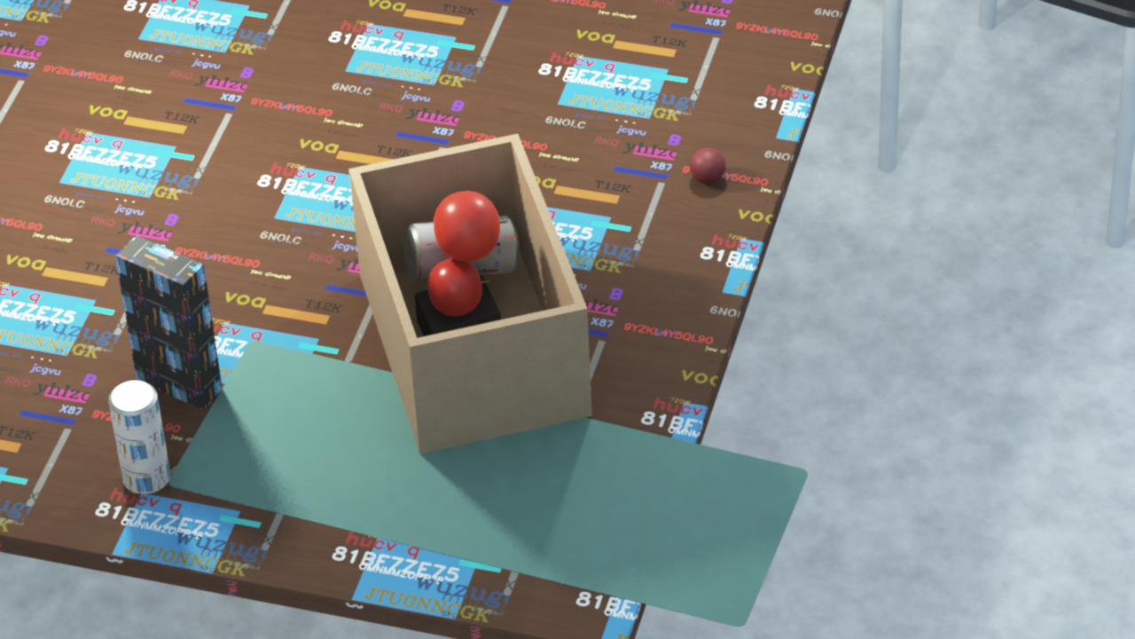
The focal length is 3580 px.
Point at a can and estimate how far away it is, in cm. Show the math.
Pixel: (139, 437)
Edges: (115, 441), (163, 433)
Size in pixels = √((163 - 115)² + (441 - 433)²) = 49 px
Actual size ≈ 5.3 cm
Distance from the camera = focal length · actual size / size in pixels = 3580 · 5.3 / 49 = 387.2 cm
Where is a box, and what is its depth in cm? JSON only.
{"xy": [169, 321], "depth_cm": 398.7}
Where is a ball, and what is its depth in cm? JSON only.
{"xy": [708, 165], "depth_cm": 427.4}
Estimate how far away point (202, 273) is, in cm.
395.4
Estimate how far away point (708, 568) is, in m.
3.868
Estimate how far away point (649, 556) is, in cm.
388.3
